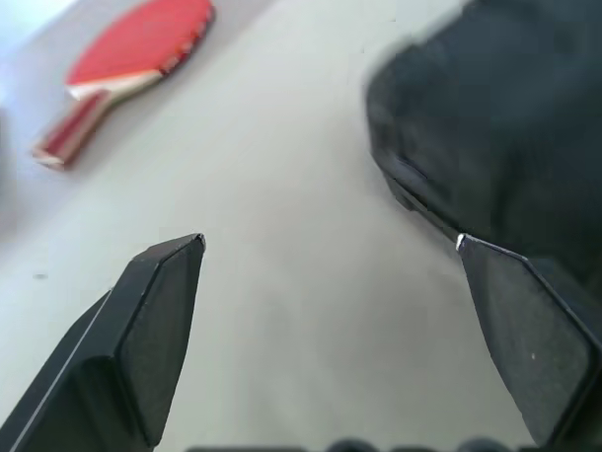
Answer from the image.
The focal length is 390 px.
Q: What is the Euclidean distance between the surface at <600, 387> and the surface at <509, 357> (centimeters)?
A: 2.0 centimeters
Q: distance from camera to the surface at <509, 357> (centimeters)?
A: 8.0 centimeters
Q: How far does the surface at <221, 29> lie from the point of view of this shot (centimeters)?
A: 25.4 centimeters
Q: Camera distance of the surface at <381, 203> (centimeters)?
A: 14.5 centimeters
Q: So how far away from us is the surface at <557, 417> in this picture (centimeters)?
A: 6.6 centimeters
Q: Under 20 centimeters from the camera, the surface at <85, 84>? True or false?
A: false
